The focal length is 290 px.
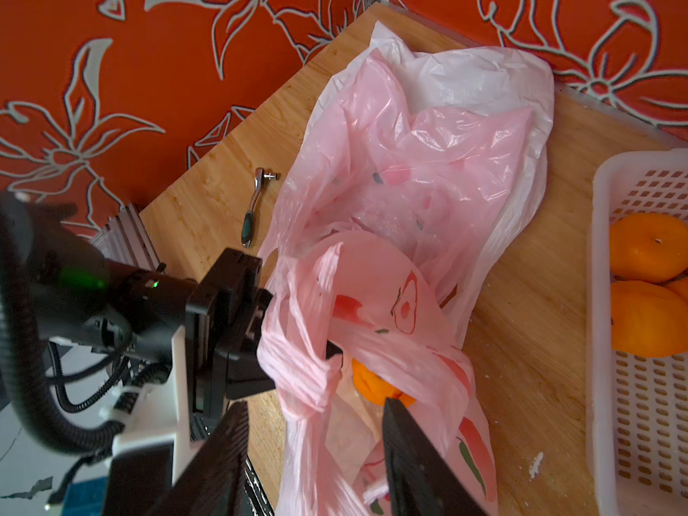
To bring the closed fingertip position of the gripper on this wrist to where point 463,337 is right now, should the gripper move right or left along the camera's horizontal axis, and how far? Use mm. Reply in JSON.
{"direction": "right", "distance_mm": 162}

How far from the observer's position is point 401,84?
492 millimetres

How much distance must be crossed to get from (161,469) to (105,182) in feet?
2.155

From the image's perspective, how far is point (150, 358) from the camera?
18.5 centimetres

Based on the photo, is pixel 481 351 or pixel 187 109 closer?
pixel 481 351

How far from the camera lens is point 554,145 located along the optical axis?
1.538ft

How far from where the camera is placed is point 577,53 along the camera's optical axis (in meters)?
0.476

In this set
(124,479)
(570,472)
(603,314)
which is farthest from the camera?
(570,472)

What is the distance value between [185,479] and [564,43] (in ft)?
2.184

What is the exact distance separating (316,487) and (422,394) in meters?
0.077

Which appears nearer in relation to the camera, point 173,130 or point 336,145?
point 336,145

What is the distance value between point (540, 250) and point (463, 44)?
16.11 inches

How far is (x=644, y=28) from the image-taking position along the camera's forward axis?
40.5cm

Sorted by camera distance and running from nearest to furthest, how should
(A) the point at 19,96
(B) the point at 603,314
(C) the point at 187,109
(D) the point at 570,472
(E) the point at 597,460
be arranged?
1. (E) the point at 597,460
2. (B) the point at 603,314
3. (D) the point at 570,472
4. (A) the point at 19,96
5. (C) the point at 187,109

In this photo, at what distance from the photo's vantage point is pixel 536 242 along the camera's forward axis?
1.407 feet

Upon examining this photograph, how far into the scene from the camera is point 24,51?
0.376m

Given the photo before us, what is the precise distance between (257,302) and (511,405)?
34.0cm

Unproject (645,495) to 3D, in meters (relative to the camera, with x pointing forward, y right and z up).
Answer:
(0.325, 0.298, -0.221)

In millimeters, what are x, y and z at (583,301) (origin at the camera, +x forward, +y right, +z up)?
(395, 299, -51)

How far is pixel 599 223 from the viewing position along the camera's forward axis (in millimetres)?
318

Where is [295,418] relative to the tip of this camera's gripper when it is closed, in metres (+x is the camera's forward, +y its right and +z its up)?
(0.051, -0.017, -0.027)

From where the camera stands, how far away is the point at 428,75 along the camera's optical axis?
49.5 cm

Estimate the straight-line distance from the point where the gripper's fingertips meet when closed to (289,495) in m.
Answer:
0.092

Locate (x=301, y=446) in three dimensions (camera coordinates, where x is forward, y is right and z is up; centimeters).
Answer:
(15.0, -2.3, -9.1)

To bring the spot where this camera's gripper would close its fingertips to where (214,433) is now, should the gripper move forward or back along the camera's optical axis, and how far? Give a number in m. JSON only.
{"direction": "back", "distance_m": 0.019}

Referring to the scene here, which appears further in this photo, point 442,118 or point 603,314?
point 442,118

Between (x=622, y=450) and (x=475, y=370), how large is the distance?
0.149 metres
